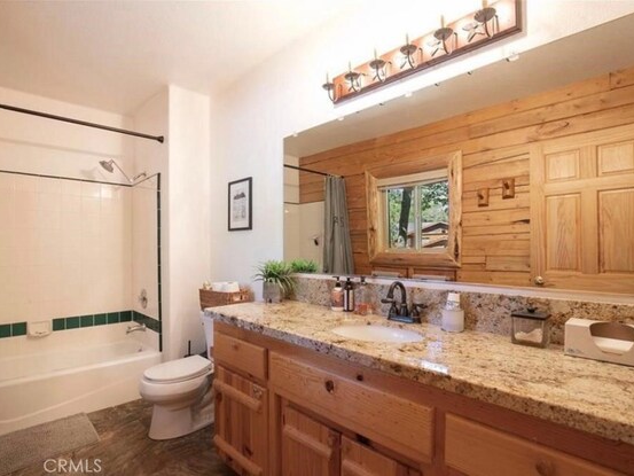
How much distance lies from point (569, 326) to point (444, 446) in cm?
54

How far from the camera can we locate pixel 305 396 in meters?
1.26

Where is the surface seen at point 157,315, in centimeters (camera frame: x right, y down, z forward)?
(-134, 66, 279)

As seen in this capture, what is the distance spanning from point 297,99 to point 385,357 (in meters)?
1.71

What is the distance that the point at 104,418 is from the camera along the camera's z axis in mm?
2334

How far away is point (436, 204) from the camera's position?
59.3 inches

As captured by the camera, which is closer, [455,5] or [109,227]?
[455,5]

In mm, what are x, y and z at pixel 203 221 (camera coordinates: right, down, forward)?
(-983, -139, 2873)

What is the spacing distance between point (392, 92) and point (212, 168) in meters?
1.74

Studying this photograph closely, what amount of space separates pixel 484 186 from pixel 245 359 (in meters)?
1.27

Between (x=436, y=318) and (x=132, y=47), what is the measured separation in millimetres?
2439

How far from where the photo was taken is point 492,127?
1353mm

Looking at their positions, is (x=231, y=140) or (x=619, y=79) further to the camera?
(x=231, y=140)

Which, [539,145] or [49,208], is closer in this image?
[539,145]

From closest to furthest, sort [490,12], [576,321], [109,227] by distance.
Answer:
[576,321], [490,12], [109,227]

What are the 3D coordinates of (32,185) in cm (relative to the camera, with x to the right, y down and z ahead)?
(-242, -45, 279)

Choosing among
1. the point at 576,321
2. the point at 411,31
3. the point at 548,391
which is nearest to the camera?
the point at 548,391

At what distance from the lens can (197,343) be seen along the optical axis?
2814 mm

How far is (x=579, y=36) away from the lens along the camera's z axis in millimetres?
1186

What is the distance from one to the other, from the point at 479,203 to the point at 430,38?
0.78m

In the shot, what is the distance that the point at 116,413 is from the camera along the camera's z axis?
7.87 feet

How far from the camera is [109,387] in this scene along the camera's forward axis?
8.16 ft

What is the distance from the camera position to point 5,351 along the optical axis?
2.63 meters
